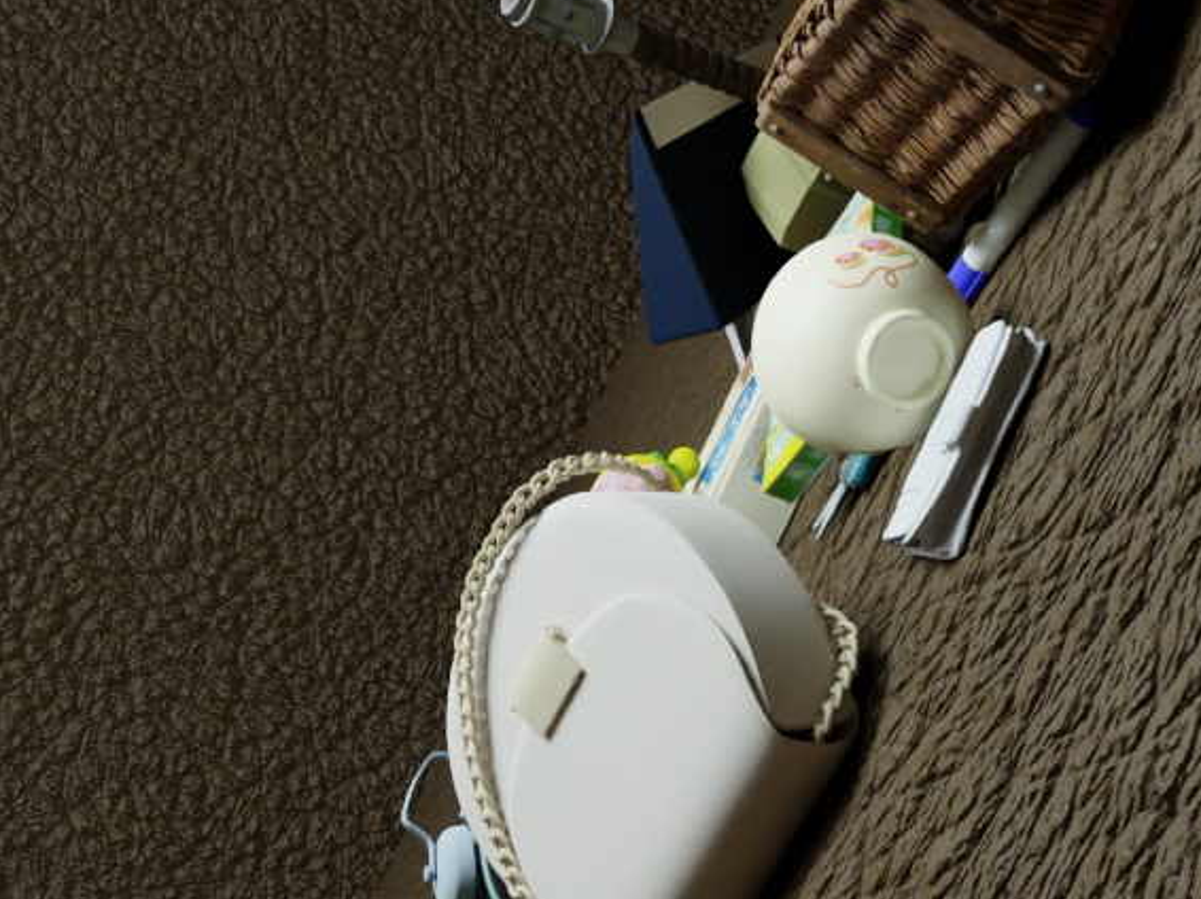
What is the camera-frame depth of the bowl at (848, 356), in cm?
98.7
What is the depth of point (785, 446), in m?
1.17
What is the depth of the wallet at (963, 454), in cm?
92.7
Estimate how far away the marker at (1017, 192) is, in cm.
105.9
